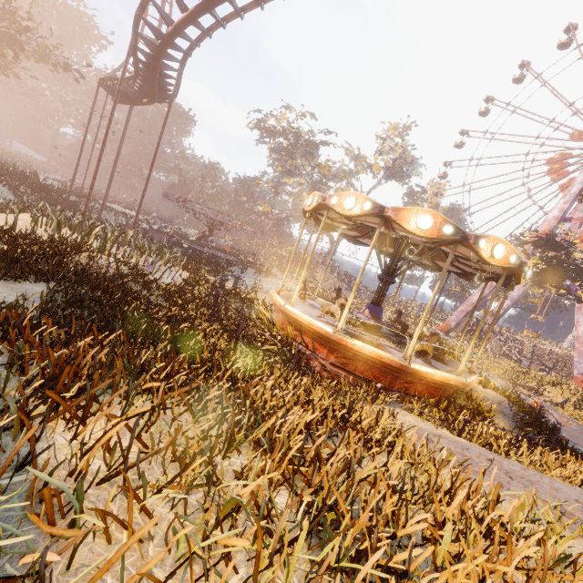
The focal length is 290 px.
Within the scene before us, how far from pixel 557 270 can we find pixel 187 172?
77.6m

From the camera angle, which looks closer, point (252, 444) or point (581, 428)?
point (252, 444)

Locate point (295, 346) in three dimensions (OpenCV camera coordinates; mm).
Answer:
(127, 1712, 9055)

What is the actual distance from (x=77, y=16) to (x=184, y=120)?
2551cm

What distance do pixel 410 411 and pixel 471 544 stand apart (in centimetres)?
551

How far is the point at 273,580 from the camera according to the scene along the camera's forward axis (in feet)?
4.90

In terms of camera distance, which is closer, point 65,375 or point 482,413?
point 65,375

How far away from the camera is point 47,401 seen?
2.17 metres

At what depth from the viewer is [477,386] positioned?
10.3m

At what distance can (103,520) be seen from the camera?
141 cm

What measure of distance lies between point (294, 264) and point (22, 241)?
46.9 m

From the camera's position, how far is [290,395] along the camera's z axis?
377cm

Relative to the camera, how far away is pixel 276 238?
219ft

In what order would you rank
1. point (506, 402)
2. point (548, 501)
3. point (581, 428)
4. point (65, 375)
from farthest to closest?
point (581, 428) > point (506, 402) > point (548, 501) > point (65, 375)

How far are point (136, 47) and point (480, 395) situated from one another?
1974 cm

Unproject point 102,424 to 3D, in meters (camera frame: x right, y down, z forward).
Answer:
(-1.49, 1.05, 2.29)

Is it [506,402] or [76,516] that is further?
[506,402]

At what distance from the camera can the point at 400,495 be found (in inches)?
90.4

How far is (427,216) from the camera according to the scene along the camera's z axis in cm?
717

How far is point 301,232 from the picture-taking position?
35.7 feet

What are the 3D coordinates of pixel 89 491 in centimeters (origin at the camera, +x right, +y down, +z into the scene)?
(-119, 117, 171)

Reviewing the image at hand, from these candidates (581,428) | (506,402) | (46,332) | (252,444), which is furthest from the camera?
(581,428)

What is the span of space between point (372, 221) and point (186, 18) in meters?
10.5
